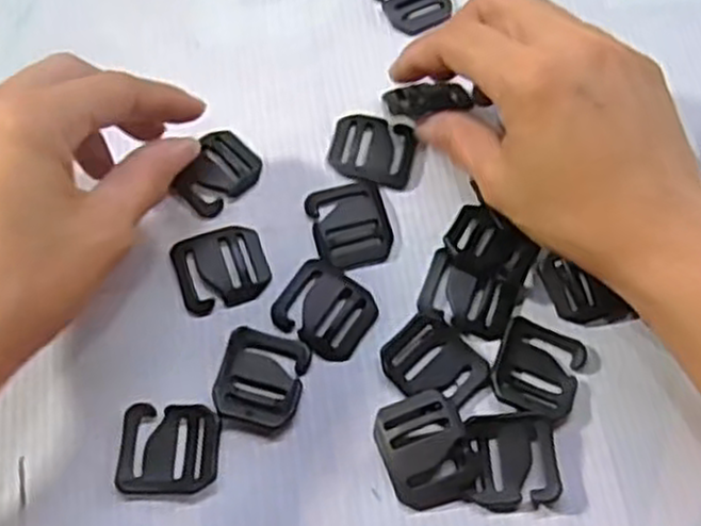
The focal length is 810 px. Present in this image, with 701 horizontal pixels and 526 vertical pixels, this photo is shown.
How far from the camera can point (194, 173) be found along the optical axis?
1.085 ft

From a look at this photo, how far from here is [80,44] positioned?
0.355 m

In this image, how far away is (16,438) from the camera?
287 mm

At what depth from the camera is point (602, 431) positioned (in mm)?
301

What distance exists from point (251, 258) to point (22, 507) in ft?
0.389

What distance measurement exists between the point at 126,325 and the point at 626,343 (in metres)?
0.189

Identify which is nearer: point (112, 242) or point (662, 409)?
point (112, 242)

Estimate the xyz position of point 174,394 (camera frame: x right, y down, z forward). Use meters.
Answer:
(-0.064, 0.047, 0.295)

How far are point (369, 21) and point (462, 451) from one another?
0.196 meters

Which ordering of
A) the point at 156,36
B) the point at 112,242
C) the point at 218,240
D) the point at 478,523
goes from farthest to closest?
the point at 156,36, the point at 218,240, the point at 478,523, the point at 112,242

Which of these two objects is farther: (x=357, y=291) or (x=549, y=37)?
(x=357, y=291)

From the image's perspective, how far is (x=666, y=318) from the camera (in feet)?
0.879

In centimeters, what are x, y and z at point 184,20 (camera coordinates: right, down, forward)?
(-7.6, -11.1, 36.4)

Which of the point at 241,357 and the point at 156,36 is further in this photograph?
the point at 156,36

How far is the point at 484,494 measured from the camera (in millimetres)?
287

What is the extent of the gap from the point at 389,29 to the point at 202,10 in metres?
0.086

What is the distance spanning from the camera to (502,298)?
0.316m

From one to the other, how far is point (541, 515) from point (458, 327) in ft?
0.234

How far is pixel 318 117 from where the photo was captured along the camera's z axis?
13.65 inches

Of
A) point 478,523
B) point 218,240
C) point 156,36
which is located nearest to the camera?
point 478,523

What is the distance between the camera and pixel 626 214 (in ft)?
0.875

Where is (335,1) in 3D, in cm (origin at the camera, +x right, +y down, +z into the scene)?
(-0.7, -12.2, 37.3)

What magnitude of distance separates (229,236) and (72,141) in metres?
0.083
